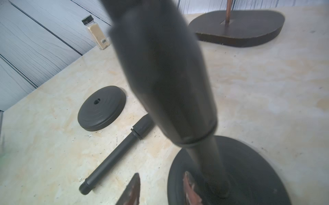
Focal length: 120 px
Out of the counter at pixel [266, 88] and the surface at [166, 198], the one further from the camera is the counter at pixel [266, 88].
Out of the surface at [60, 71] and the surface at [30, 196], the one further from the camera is the surface at [60, 71].
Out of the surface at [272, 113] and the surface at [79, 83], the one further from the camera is the surface at [79, 83].
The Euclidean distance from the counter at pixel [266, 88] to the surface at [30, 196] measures 42 cm.
